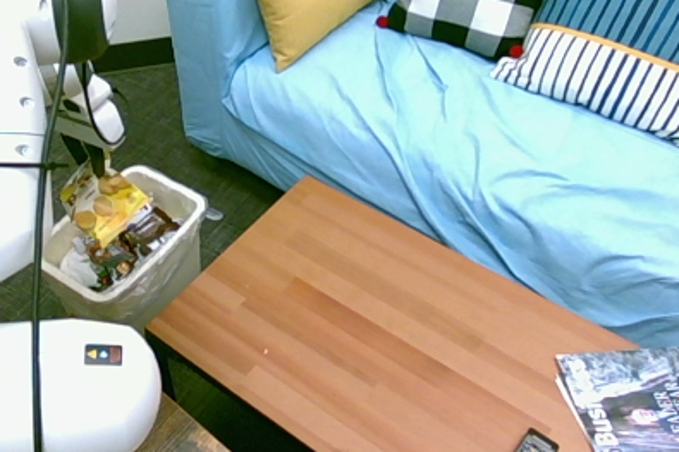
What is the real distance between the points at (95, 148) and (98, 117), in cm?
12.3
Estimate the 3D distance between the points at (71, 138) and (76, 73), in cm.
24.5
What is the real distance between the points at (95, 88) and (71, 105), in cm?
4.6
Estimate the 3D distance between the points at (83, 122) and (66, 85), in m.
0.151
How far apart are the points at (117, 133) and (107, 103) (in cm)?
5.1
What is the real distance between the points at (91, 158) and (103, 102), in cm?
14.1
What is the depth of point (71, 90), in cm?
96.1
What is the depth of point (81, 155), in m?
1.201
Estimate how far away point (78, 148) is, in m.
1.188
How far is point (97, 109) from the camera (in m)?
1.060
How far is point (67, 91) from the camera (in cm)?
96.1
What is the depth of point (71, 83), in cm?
95.0
